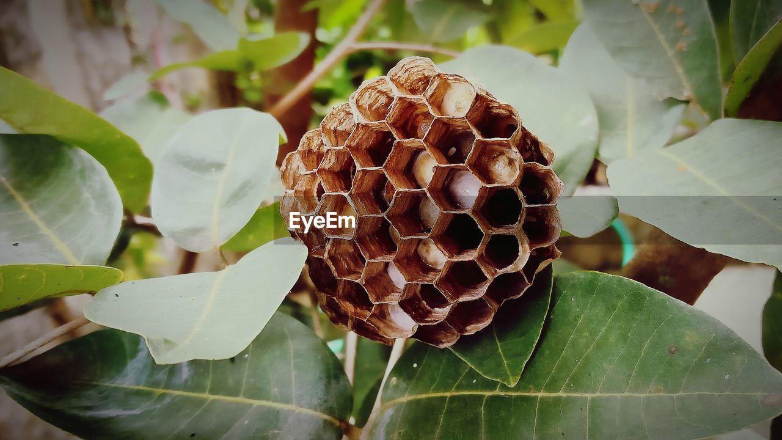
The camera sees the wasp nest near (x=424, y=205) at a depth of 3 in.
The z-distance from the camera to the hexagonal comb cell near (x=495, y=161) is 3 in.
